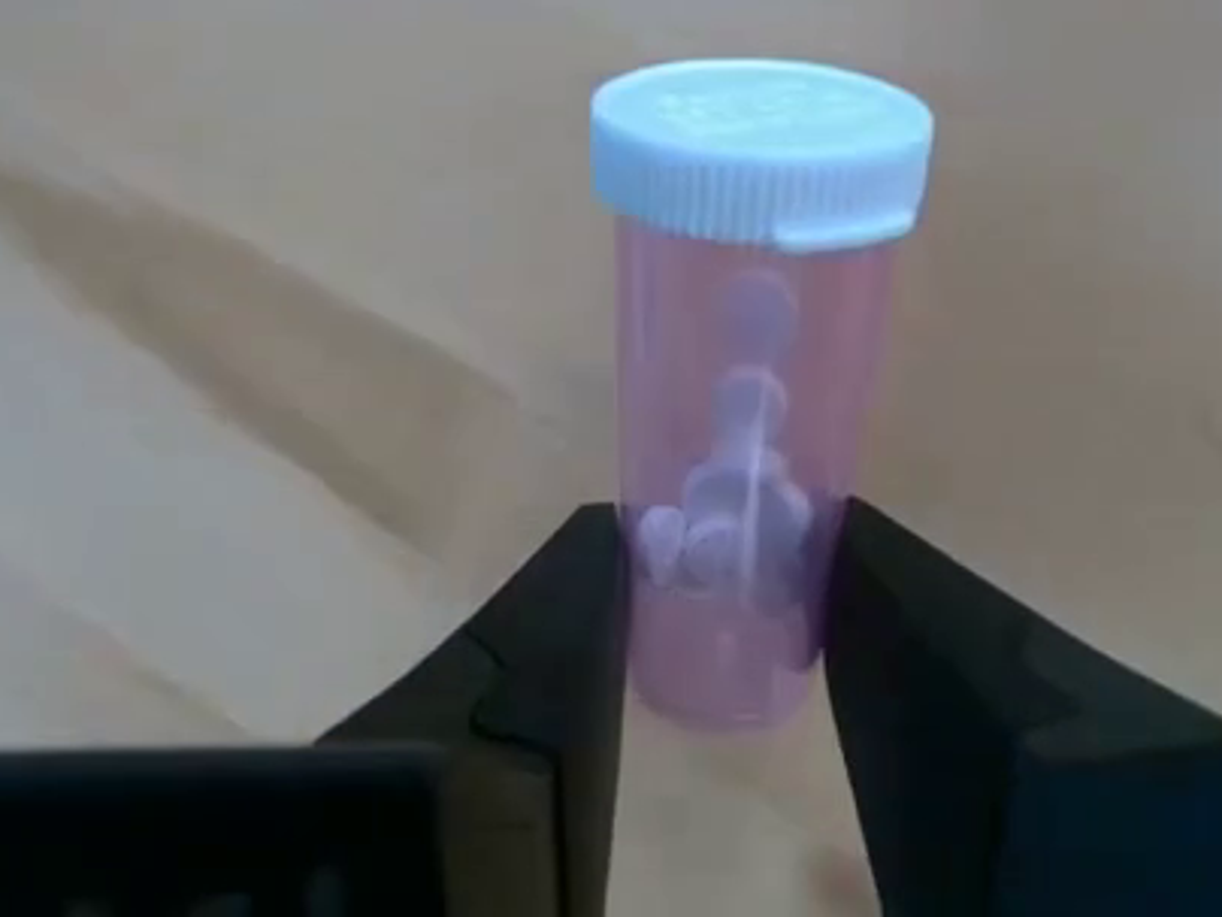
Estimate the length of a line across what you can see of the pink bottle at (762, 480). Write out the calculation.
Physical size ≈ 6.7 cm
Endpoints: (762, 62), (762, 724)
Size in pixels = 724 - 62 = 662 px
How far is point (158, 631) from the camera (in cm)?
16.8
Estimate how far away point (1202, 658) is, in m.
0.110
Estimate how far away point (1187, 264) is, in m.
0.101
